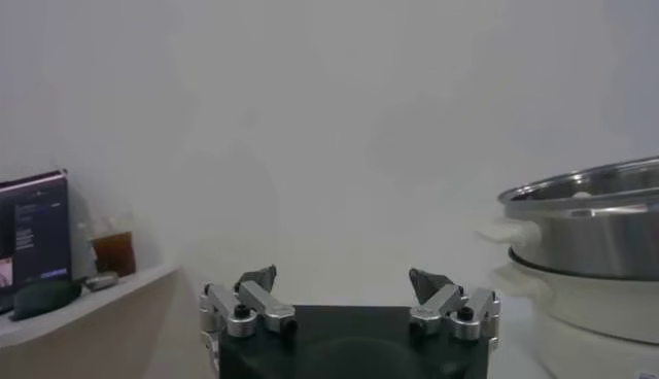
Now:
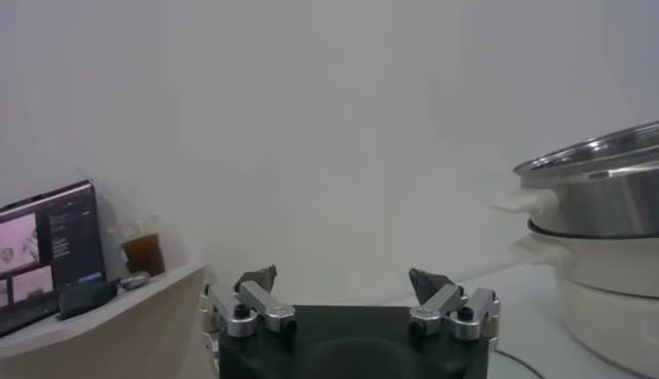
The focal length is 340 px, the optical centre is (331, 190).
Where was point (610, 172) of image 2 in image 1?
[592, 211]
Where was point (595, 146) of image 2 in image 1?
[578, 179]
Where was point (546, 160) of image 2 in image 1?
[530, 188]
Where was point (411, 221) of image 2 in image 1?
[393, 238]
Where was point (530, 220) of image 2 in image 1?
[511, 250]
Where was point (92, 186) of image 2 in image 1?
[64, 178]
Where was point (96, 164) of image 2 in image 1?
[71, 154]
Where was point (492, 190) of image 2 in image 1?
[475, 212]
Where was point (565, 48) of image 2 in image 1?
[554, 79]
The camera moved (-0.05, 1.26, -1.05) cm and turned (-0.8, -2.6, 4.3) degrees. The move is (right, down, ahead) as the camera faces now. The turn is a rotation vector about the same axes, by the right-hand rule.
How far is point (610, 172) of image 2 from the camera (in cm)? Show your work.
Match in image 1: (592, 211)
Lens distortion: small
Corrected for the turn = (592, 211) rotated by (0.8, 2.6, -4.3) degrees = (618, 186)
Disparity in y = 186 - 172 = 14 px
Pixels from centre = 186 - 190 = -4 px
Depth = (focal length * move down - pixels from centre * move ahead) / disparity = (340 * 1.26 - (-4) * (-1.05)) / 14 = (428.4 - 4.2) / 14 = 424.2 / 14 = 30.3 cm
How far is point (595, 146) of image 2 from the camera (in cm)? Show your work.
Match in image 1: (578, 179)
Lens distortion: small
Corrected for the turn = (578, 179) rotated by (0.8, 2.6, -4.3) degrees = (601, 154)
Disparity in y = 154 - 146 = 8 px, too small to triangulate
Depth ~ 47.3 cm
